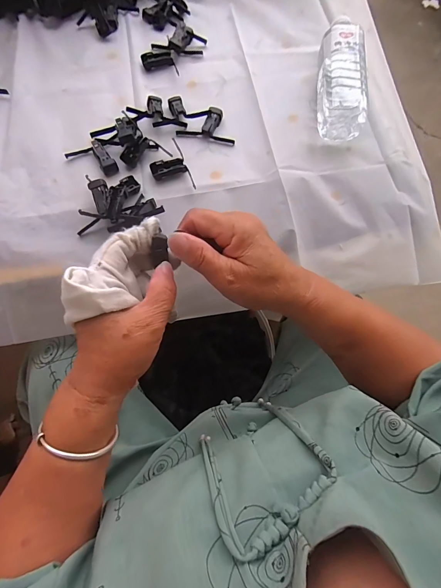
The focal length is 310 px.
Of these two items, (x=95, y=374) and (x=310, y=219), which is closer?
(x=95, y=374)

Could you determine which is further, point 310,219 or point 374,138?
point 374,138

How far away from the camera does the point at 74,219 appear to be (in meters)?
0.393

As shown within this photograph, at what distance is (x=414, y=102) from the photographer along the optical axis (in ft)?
4.578

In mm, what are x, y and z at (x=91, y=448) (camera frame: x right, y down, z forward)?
(-94, 112, 223)

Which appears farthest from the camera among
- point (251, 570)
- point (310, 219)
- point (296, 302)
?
point (310, 219)

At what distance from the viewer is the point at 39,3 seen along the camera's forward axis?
48.8cm

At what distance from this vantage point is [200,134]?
44.4cm

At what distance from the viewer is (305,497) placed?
0.195 meters

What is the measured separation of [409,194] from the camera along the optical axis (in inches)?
16.34

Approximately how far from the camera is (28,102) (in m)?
0.439

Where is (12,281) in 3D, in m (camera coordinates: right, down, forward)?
(-0.246, -0.015, 0.363)

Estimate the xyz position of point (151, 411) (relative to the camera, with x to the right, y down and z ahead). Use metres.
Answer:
(-0.100, 0.171, 0.448)

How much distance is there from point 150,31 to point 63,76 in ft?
0.557

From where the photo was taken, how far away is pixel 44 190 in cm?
40.5

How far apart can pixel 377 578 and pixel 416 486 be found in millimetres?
58

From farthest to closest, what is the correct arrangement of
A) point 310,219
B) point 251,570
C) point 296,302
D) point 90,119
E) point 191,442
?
1. point 90,119
2. point 310,219
3. point 191,442
4. point 296,302
5. point 251,570

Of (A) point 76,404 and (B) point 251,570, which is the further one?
(A) point 76,404

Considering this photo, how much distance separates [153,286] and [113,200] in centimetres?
19.1

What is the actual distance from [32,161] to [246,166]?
0.947 ft

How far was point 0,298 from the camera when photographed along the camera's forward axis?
14.24 inches

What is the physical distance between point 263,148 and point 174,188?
0.451ft

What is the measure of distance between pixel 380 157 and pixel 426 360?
0.302m
